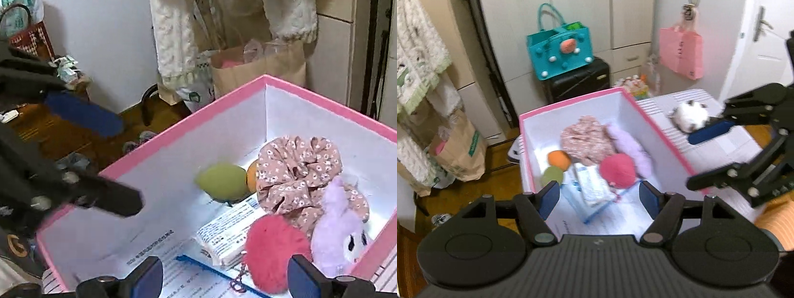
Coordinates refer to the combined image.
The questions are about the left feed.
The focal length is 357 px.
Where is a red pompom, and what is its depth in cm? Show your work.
Pixel: (275, 252)
Opposite edges: (251, 278), (293, 226)
Size in the image = √((293 − 251)² + (278 − 226)²) = 67 px
Real size ≈ 5.4 cm
Depth = focal length × real size ÷ size in the image = 357 × 5.4 ÷ 67 = 28.8 cm
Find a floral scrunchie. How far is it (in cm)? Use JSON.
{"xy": [296, 167], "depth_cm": 31.1}
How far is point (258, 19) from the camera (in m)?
1.230
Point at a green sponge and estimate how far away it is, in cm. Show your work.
Pixel: (222, 180)
Opposite edges: (199, 188), (246, 178)
Size in the image = √((246 − 199)² + (188 − 178)²) = 48 px
Real size ≈ 5.1 cm
Depth = focal length × real size ÷ size in the image = 357 × 5.1 ÷ 48 = 37.9 cm
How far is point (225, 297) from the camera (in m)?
0.307
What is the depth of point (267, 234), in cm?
28.4
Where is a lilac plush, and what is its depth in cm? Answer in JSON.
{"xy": [341, 235], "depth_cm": 26.9}
